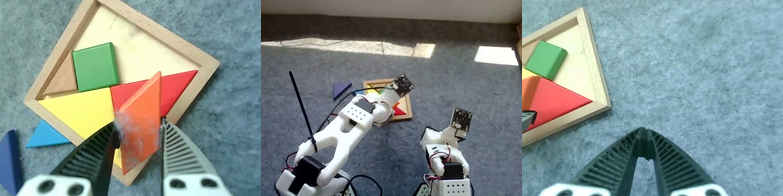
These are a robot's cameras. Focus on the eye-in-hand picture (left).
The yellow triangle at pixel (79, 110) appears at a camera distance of 16 centimeters.
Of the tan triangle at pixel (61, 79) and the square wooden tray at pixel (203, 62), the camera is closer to the square wooden tray.
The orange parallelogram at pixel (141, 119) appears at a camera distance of 11 centimeters.
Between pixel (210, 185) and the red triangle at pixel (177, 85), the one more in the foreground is pixel (210, 185).
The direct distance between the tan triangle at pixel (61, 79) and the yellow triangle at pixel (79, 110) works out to 3 centimeters.
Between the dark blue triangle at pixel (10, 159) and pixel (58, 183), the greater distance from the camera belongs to the dark blue triangle at pixel (10, 159).
